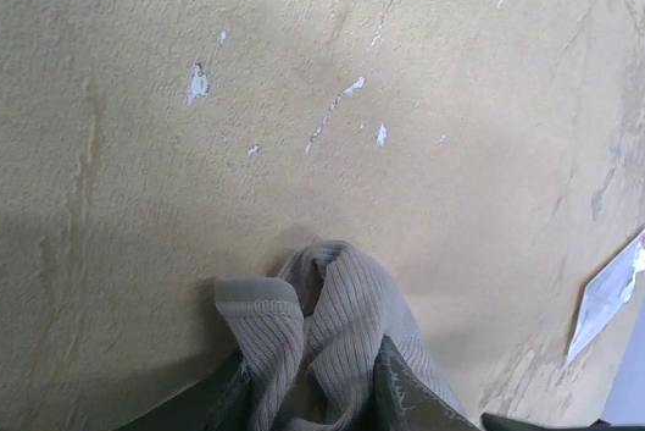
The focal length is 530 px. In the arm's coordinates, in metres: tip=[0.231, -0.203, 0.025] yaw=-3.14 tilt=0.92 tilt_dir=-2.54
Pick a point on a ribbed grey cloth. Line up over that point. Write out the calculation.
Ribbed grey cloth: pixel (309, 357)
Where the gripper would land: (309, 340)
Error right in the picture ≈ -0.009 m
Error up in the picture ≈ 0.002 m
Picture right, in the arm's axes = (cos(yaw), sin(yaw)) = (cos(-3.14), sin(-3.14)) = (-1.000, -0.002)
Picture up, in the arm's axes = (-sin(yaw), cos(yaw)) = (0.002, -1.000)
Move = error right × picture right + error up × picture up = -0.009 × (-1.000, -0.002) + 0.002 × (0.002, -1.000) = (0.009, -0.002) m
Goal = tip + move = (0.231, -0.203) + (0.009, -0.002) = (0.240, -0.205) m
Length of the move = √(0.009² + (-0.002)²) = 0.009 m
Lined up to begin with (within 0.02 m)? 0.009 < 0.02, so yes
